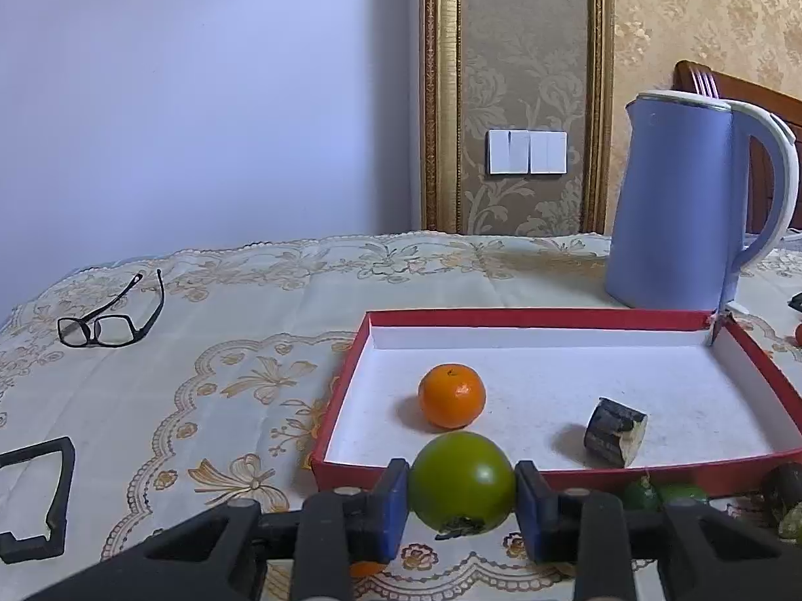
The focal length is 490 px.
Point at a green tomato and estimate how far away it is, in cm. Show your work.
Position in the image: (463, 481)
Endpoints: (452, 431), (468, 535)
Size in pixels = sqrt((468 - 452)^2 + (535 - 431)^2) = 105 px
Actual size: about 3.0 cm
Distance = focal length * actual size / size in pixels = 490 * 3.0 / 105 = 14.0 cm
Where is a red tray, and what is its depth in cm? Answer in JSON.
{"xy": [569, 319], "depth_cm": 40.5}
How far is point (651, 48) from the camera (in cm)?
93.2
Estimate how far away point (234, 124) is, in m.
0.81
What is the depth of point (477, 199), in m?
0.94
